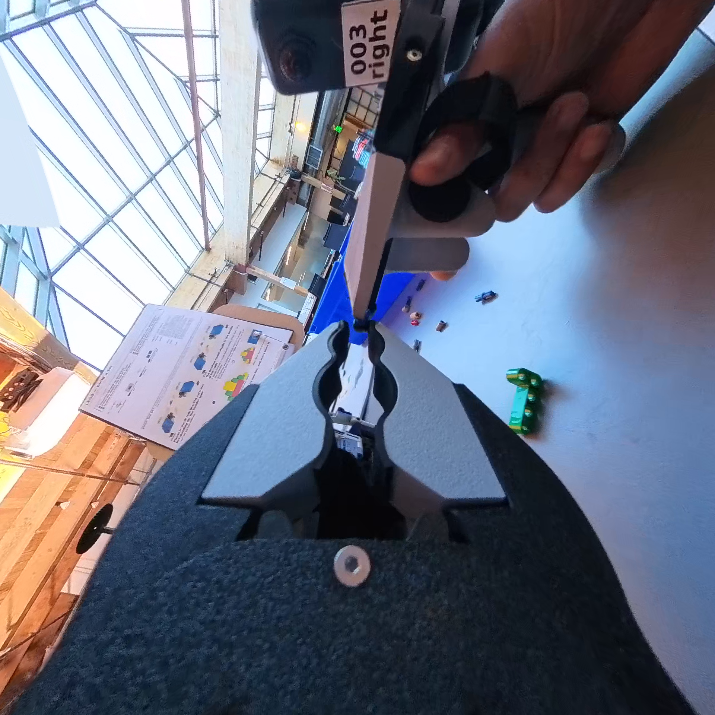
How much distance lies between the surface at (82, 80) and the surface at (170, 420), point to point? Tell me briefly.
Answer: Approximately 7.003m.
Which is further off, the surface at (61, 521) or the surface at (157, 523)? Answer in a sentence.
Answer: It would be the surface at (61, 521).
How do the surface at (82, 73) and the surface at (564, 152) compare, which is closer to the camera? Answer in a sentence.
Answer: The surface at (564, 152) is closest.
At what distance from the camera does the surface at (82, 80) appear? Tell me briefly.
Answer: Approximately 4.555m.
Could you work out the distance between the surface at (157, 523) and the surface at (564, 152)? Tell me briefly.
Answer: roughly 0.203m
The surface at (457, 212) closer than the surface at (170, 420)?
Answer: Yes.
